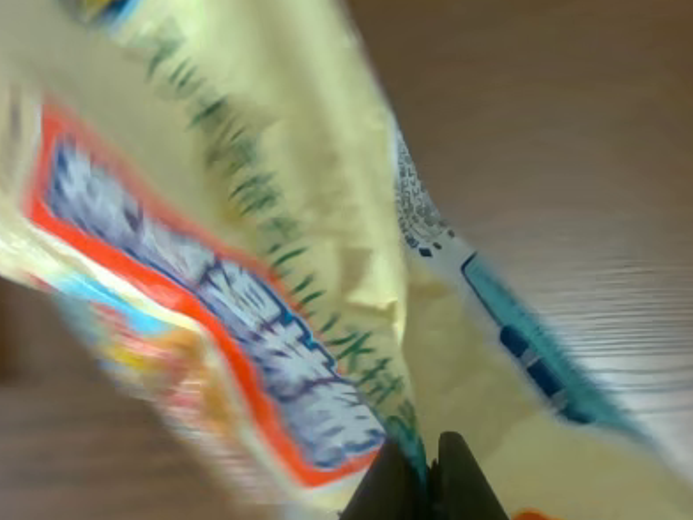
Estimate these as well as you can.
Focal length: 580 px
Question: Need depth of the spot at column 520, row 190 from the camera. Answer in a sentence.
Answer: The camera is 21.2 cm from the spot at column 520, row 190.

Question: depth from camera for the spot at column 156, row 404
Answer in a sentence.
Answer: It's roughly 21.3 cm from the lens.

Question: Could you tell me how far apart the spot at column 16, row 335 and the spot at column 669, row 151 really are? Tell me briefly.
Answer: ~24.6 cm

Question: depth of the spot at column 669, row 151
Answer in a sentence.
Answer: Its depth is about 21.6 cm.

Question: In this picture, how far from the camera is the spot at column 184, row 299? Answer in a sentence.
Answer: The depth is 20.0 cm.

